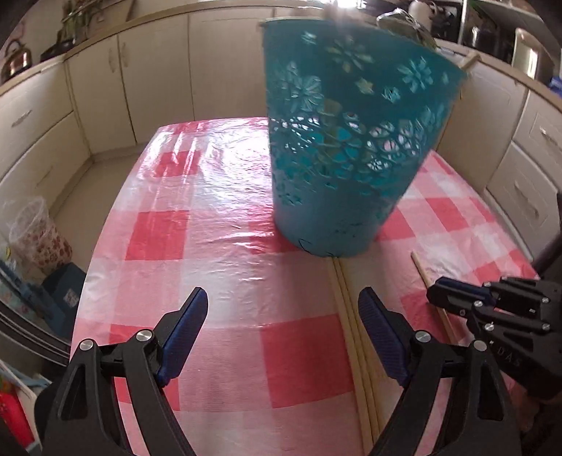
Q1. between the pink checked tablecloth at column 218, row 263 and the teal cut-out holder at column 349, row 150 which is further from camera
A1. pink checked tablecloth

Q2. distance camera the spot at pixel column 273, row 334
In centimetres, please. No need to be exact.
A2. 13

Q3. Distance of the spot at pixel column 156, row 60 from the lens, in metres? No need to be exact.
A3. 0.69

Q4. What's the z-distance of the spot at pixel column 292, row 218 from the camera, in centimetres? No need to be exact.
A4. 16

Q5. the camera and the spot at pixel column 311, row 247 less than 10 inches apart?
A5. yes

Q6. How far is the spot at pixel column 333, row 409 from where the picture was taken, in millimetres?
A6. 97

